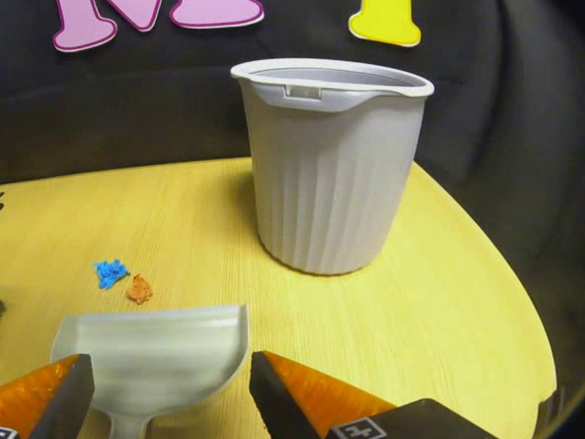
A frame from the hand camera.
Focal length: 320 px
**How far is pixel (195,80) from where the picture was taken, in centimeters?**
About 46.9 cm.

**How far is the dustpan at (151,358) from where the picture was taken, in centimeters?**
About 26.3 cm.

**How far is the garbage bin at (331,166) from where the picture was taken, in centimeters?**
About 27.9 cm.

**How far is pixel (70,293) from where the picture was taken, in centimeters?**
About 31.7 cm.

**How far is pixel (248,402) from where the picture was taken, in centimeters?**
About 24.7 cm.

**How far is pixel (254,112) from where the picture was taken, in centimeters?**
About 28.2 cm.

